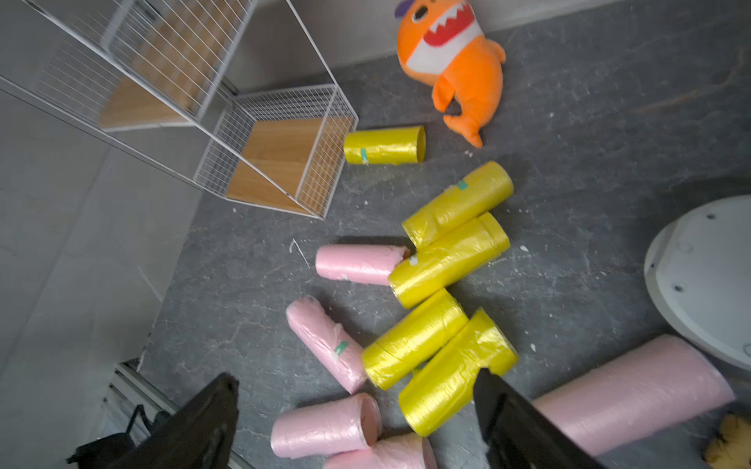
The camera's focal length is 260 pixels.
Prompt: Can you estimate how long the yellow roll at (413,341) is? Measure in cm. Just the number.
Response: 13.1

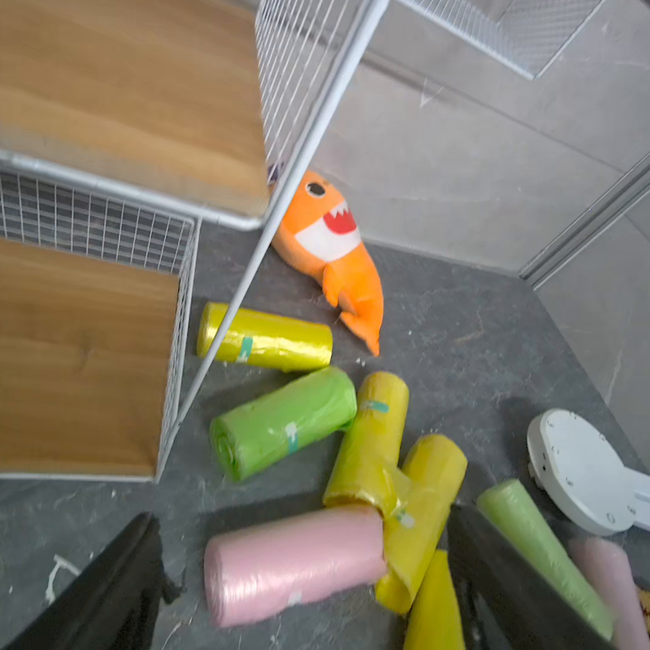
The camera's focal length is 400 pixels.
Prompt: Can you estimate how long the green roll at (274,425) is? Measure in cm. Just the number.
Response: 13.4

